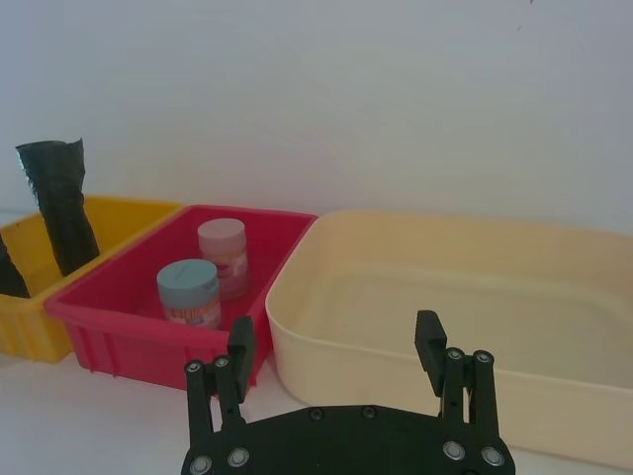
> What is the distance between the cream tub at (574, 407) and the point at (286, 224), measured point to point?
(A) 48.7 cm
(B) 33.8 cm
B
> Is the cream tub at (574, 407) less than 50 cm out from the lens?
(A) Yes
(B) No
A
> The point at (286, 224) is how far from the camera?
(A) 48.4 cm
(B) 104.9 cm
A
